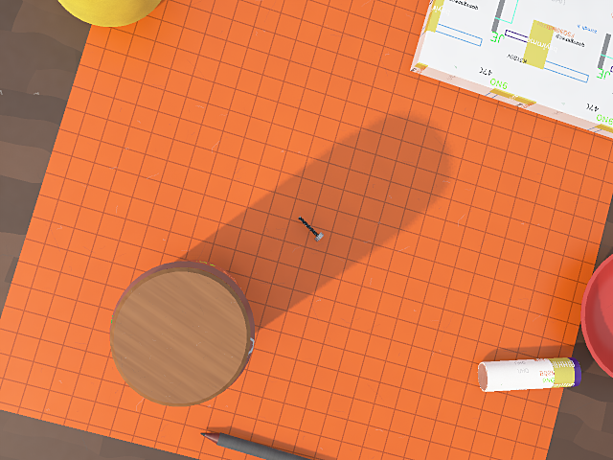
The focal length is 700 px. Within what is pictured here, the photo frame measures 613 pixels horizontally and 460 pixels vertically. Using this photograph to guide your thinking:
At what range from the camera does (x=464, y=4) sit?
50.0 centimetres

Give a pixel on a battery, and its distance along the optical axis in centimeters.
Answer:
(529, 374), 49.7 centimeters

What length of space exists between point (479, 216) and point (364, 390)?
0.503 feet

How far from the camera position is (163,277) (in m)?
0.339

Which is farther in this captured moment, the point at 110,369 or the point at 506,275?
the point at 506,275

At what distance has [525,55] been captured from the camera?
50.4 cm

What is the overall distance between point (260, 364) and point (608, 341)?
0.260m

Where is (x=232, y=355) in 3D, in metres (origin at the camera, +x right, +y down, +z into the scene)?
(-0.036, 0.061, 0.341)

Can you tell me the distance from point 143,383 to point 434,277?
0.820 ft

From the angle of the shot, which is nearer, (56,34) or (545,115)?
(56,34)

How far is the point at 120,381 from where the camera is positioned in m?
0.483

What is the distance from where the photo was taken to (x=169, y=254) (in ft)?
1.609

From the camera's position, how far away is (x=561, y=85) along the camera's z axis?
507 millimetres

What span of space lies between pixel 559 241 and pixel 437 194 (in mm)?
101

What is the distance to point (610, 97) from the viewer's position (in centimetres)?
51.1

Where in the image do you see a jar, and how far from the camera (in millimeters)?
(182,333), 339 millimeters

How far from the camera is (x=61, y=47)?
48.9 centimetres

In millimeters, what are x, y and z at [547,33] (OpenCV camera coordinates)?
(175, -143, 507)
